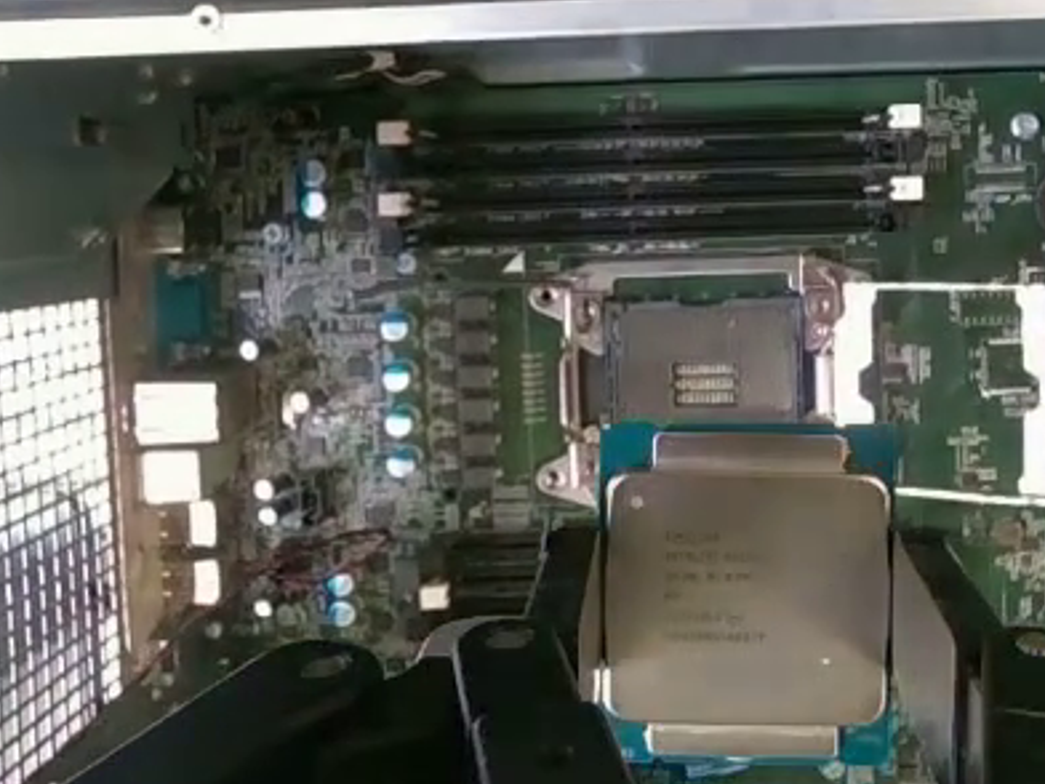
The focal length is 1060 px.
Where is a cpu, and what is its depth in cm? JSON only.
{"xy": [742, 601], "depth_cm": 15.7}
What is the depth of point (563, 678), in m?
0.102
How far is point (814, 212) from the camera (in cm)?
31.6
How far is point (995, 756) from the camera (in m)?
0.089
